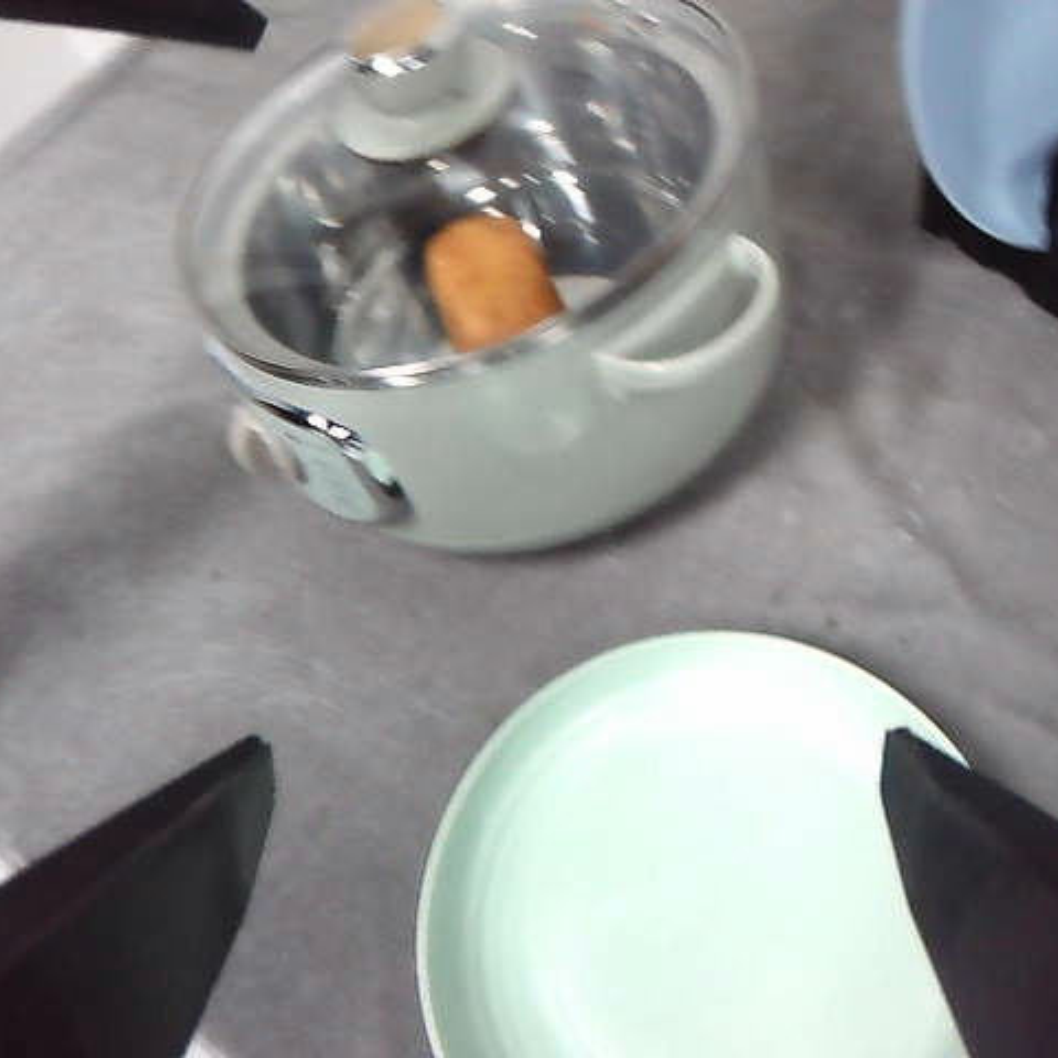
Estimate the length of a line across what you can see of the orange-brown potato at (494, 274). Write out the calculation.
Real size ≈ 4.9 cm
Edges: (435, 299), (541, 255)
Apparent size = √((541 - 435)² + (299 - 255)²) = 115 px
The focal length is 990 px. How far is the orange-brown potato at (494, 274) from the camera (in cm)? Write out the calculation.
Distance from the camera = focal length · real size / apparent size = 990 · 4.9 / 115 = 42.2 cm
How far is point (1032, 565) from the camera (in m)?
0.391
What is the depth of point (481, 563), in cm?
45.9
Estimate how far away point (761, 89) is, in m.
0.590
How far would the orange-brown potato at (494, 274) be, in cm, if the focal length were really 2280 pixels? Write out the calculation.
Distance from the camera = focal length · real size / apparent size = 2280 · 4.9 / 115 = 97.1 cm
